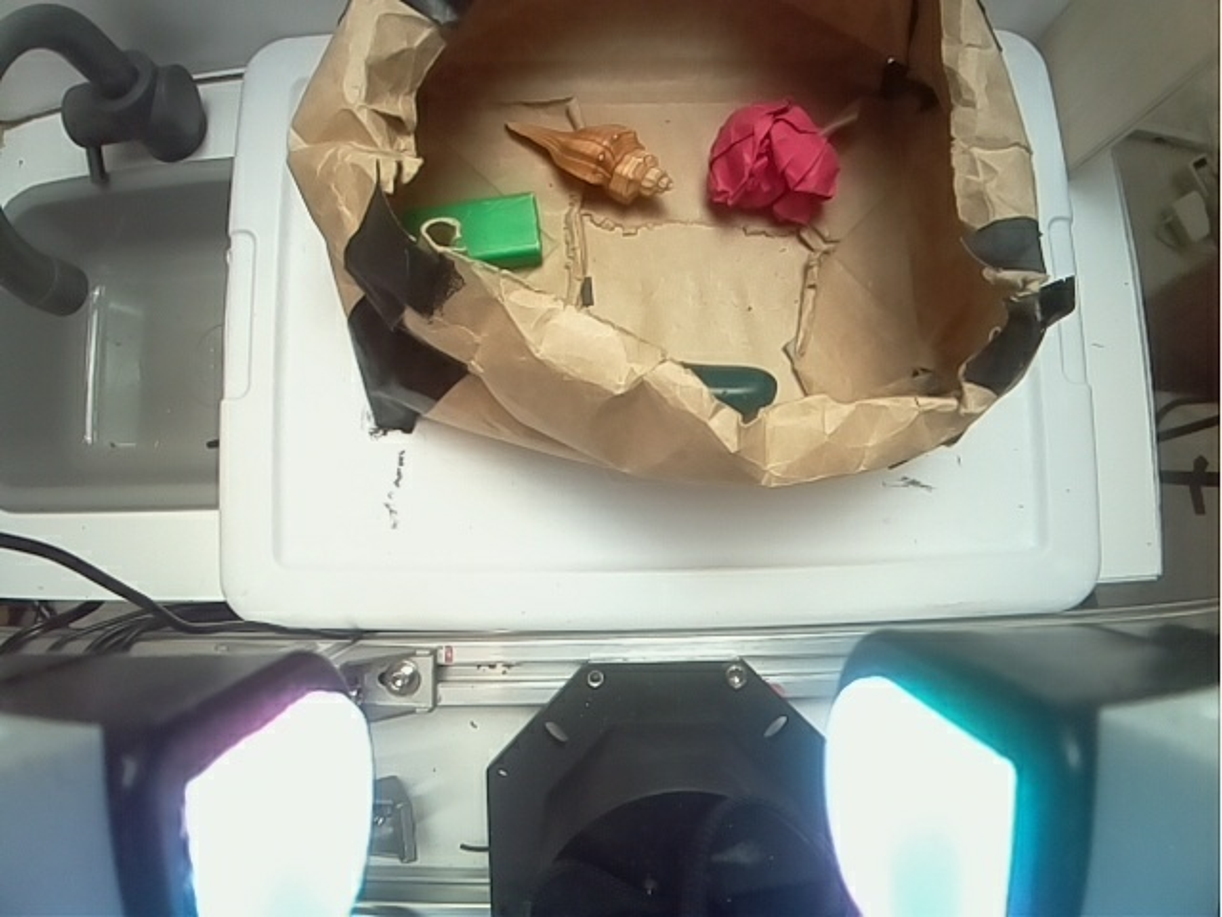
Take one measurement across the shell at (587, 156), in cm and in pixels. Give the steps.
Real size ≈ 2.8 cm
Edge pixels: (575, 179), (606, 124)
Apparent size = √((606 − 575)² + (179 − 124)²) = 63 px
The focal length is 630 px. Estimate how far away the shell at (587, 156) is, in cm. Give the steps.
Depth = focal length × real size / apparent size = 630 × 2.8 / 63 = 28.0 cm
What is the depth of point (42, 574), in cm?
33.0
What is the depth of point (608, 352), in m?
0.183
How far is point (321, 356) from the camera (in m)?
0.304
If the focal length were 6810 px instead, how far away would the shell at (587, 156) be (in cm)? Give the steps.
Depth = focal length × real size / apparent size = 6810 × 2.8 / 63 = 302.7 cm
